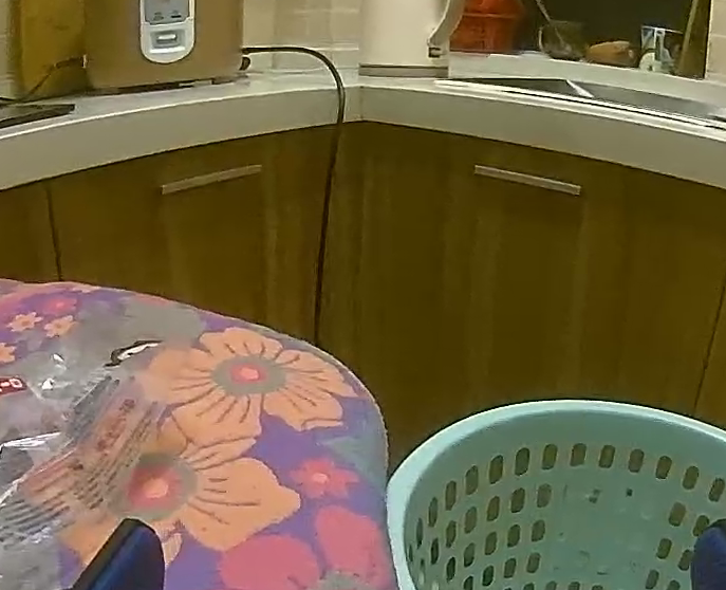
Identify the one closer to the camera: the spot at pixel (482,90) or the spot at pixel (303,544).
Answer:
The spot at pixel (303,544)
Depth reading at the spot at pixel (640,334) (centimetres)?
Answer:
69.2 cm
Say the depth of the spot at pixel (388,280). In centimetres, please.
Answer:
93.8 cm
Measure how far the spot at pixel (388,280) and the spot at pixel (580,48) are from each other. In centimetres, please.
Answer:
71.0 cm
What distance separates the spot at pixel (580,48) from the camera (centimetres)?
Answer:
123.7 cm
